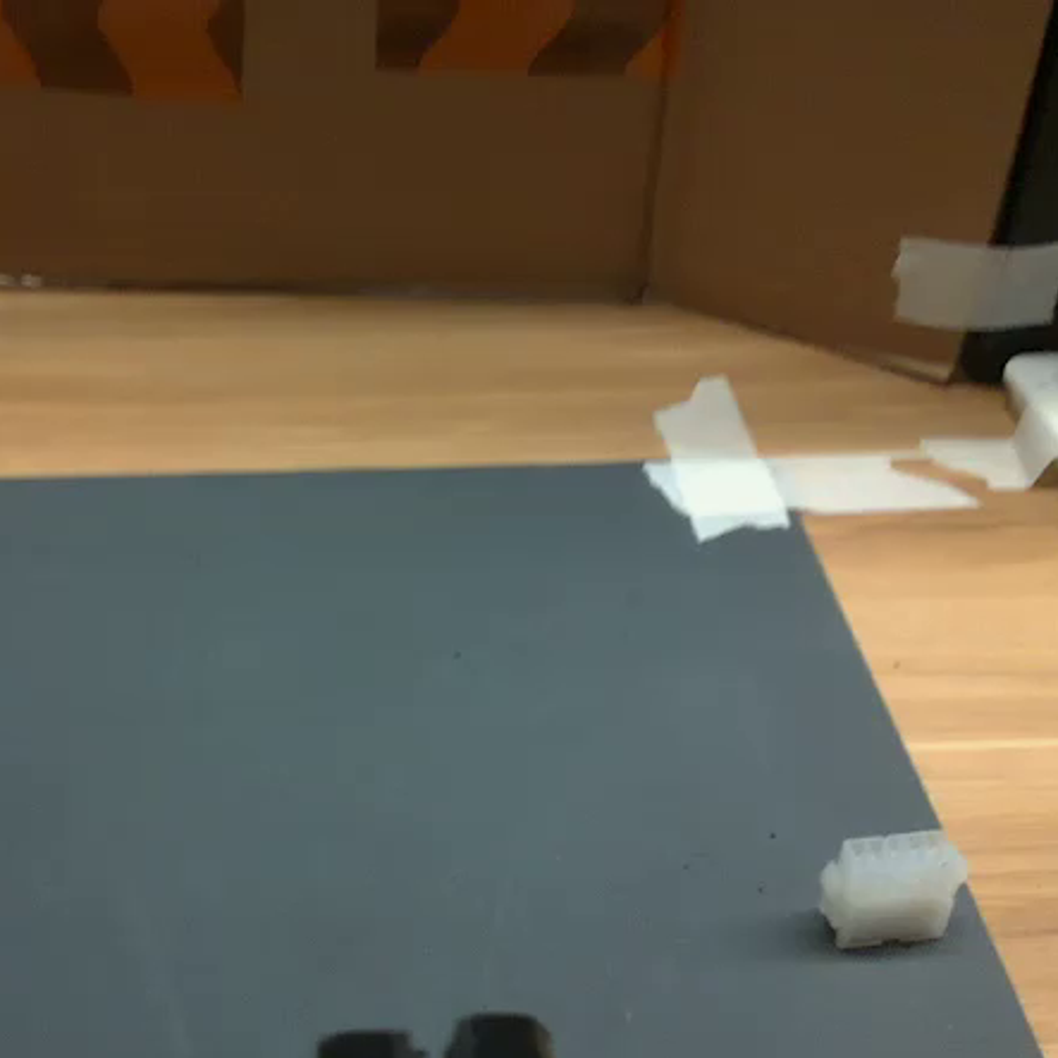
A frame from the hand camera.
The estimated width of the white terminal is 3.1cm.
